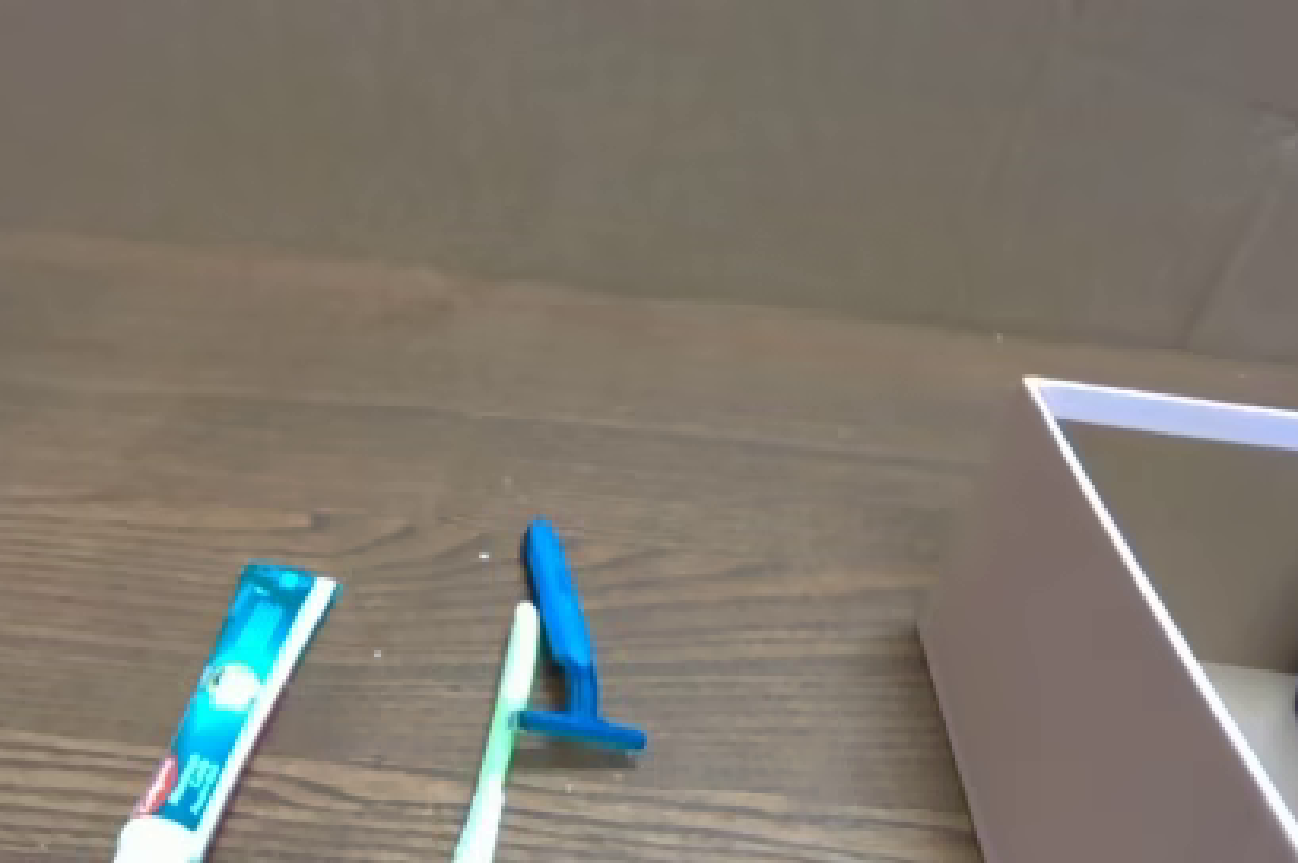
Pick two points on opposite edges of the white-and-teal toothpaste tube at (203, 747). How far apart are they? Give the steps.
Actual span ≈ 2.1 cm
Opposite edges: (174, 733), (242, 767)
Span in pixels = √((242 - 174)² + (767 - 733)²) = 76 px
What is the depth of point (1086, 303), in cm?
59.3
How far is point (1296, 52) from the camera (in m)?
0.508
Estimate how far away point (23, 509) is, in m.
0.388
